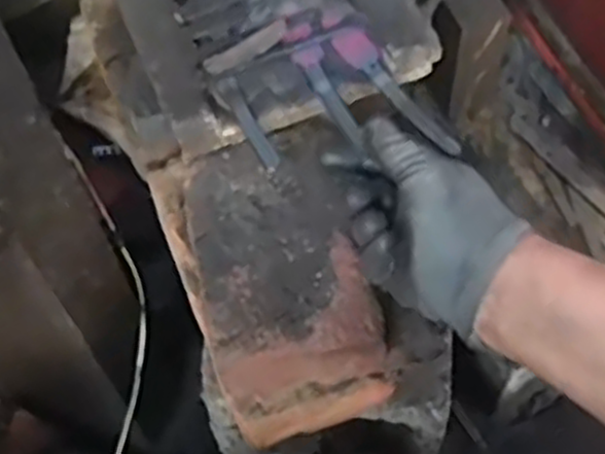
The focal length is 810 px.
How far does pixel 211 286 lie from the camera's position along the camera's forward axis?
520 millimetres

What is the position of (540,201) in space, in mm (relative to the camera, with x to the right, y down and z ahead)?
(198, -20, 686)

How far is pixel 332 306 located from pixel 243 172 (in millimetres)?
120

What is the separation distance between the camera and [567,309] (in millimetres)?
405

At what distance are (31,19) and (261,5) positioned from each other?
0.826 meters

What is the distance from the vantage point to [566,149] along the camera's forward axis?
2.262 ft

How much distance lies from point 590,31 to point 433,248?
0.294m

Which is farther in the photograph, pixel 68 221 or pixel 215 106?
pixel 68 221

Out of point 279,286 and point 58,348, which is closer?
point 279,286

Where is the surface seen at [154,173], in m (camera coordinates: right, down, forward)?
(-0.118, -0.042, 0.654)

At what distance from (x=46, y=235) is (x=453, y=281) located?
1.060 ft

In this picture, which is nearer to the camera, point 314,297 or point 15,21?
point 314,297

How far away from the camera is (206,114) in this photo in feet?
1.675

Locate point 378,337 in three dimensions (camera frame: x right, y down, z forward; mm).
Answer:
(47, 69, 501)

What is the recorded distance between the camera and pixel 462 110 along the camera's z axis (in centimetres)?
72.4

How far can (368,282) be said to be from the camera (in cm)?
51.3

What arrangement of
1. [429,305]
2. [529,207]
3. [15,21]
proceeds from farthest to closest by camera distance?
[15,21] → [529,207] → [429,305]

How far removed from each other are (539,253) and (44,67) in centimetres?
104.9

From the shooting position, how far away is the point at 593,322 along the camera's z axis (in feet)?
1.302

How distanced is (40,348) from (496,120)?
0.470 metres

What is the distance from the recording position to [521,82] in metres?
0.745

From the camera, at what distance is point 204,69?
52.9 centimetres

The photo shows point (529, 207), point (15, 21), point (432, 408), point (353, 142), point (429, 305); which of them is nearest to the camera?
point (429, 305)
